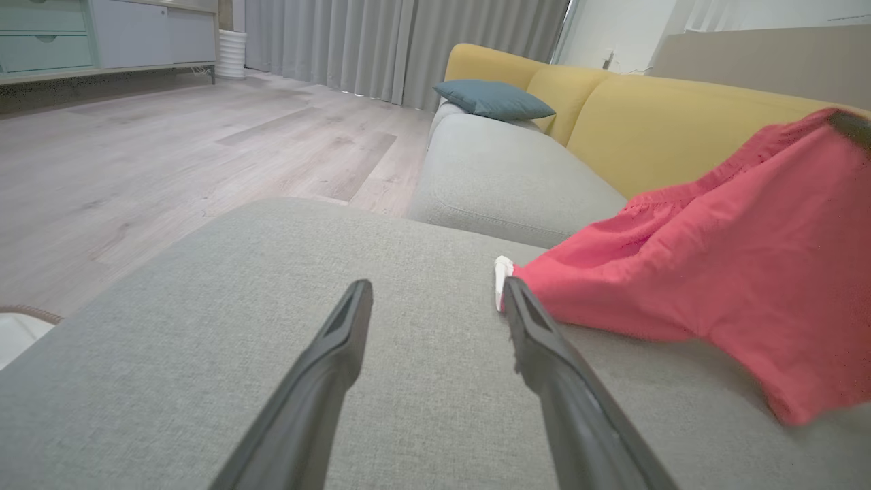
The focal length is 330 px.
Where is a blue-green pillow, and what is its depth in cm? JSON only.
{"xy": [491, 99], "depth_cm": 159.2}
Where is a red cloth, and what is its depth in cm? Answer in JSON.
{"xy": [727, 263], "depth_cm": 28.2}
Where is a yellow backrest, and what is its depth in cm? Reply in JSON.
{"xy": [661, 126], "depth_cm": 90.9}
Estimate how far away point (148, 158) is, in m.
1.243
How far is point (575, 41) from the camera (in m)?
2.681
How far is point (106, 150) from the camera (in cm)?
122.0
